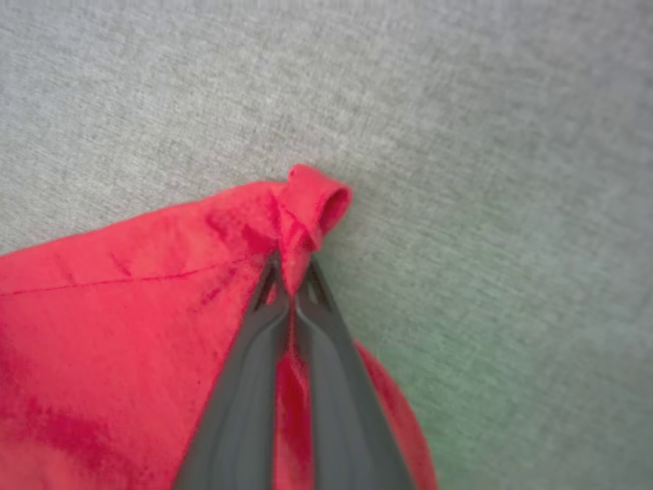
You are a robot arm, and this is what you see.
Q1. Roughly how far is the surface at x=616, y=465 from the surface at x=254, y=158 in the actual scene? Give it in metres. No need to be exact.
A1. It comes to 0.14 metres.

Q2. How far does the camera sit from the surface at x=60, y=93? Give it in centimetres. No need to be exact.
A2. Its depth is about 10 centimetres.

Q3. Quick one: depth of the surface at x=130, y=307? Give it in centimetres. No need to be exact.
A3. The surface at x=130, y=307 sits about 10 centimetres away.

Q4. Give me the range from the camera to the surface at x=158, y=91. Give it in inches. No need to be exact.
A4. Close to 4 inches.

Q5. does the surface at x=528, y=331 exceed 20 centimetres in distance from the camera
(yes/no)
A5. no

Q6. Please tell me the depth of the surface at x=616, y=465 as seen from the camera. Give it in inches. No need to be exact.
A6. 4 inches from the camera.

